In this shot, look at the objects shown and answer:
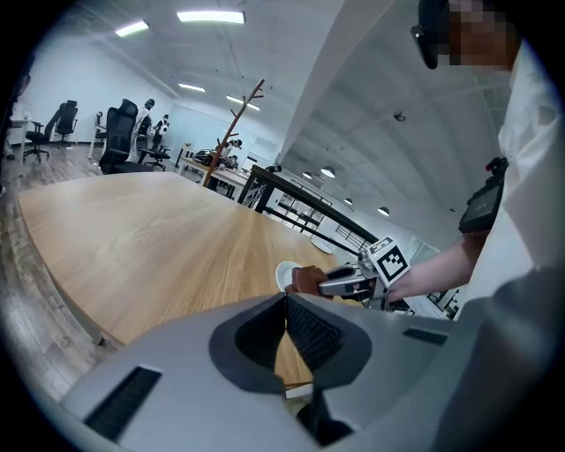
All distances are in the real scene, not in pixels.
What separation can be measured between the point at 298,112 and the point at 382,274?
2468 mm

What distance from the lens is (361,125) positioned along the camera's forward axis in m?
2.71

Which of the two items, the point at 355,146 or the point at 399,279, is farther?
the point at 355,146

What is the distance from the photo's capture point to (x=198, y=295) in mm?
187

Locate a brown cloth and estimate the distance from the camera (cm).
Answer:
(305, 279), 24.1 cm

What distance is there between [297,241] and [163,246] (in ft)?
1.94

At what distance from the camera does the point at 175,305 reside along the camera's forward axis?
14.8 centimetres

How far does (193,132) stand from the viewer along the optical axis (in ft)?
12.48

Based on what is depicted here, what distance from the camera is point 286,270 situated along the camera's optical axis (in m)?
0.38

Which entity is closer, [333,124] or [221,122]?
[333,124]

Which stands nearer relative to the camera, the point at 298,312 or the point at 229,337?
the point at 229,337

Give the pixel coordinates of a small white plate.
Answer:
[284,274]

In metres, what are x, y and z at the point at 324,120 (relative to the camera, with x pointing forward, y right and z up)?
(3.225, 1.214, 3.094)

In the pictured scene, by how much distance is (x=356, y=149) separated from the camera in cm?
362.6

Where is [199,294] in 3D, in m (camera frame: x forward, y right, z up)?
(0.190, -0.142, -0.117)

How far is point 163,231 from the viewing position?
26.0 centimetres

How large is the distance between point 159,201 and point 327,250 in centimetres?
89.7

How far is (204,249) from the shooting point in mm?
295

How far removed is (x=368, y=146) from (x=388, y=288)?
4.54m
